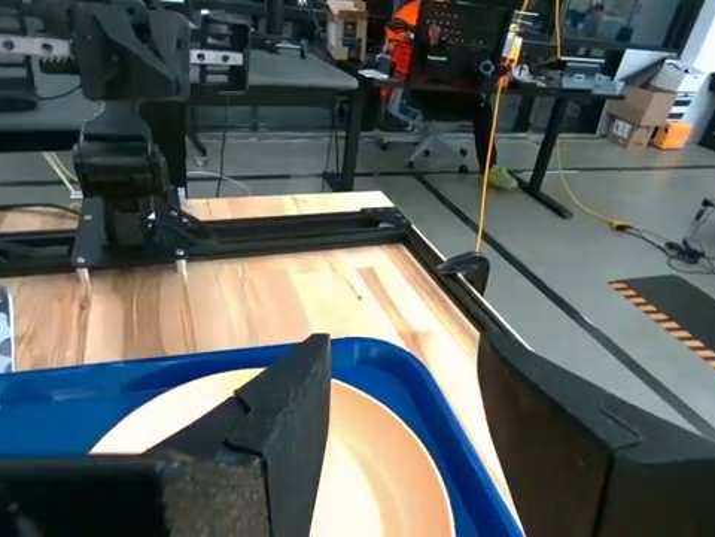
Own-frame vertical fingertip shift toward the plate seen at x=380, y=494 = down
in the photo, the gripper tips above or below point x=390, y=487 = above
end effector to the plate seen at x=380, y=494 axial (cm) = 18.2
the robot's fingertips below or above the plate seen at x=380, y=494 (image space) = above
